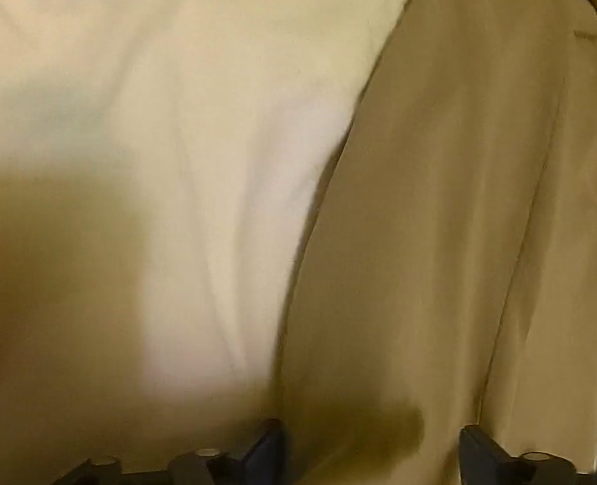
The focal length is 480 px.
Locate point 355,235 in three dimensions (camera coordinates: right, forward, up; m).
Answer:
(0.021, 0.175, 0.003)

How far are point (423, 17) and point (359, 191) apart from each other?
0.361 feet

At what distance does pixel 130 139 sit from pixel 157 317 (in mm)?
56

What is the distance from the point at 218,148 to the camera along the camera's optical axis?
159mm

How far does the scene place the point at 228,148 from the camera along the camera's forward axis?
16.2 centimetres

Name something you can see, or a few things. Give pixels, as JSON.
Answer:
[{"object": "pastel duvet", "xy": [112, 64]}]

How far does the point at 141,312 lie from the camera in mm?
140

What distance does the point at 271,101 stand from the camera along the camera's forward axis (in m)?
0.172

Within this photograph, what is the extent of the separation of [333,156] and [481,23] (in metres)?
0.128

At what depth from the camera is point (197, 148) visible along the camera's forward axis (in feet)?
0.509

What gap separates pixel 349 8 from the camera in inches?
7.84

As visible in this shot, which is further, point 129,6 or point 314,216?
point 314,216

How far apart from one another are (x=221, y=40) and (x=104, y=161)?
0.201 feet

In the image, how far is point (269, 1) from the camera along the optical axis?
0.572ft

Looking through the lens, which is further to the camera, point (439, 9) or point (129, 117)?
point (439, 9)

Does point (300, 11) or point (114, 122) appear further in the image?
point (300, 11)

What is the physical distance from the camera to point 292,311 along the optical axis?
6.70 inches

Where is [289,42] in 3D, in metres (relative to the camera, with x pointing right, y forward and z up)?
(-0.006, 0.178, 0.079)
